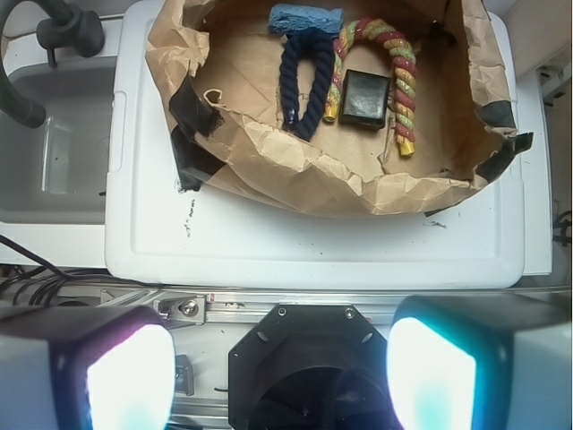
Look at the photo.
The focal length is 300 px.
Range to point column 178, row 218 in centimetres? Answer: Approx. 29.5cm
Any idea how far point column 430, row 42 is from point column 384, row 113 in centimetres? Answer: Approx. 9.5cm
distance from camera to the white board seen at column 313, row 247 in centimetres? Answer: Approx. 29.2cm
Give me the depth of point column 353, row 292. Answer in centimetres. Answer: Approx. 29.2cm
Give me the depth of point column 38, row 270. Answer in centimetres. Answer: Approx. 31.1cm
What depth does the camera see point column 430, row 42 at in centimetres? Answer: Approx. 28.5cm
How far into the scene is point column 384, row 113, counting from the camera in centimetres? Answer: Approx. 27.8cm
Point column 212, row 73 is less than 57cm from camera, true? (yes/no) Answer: Yes
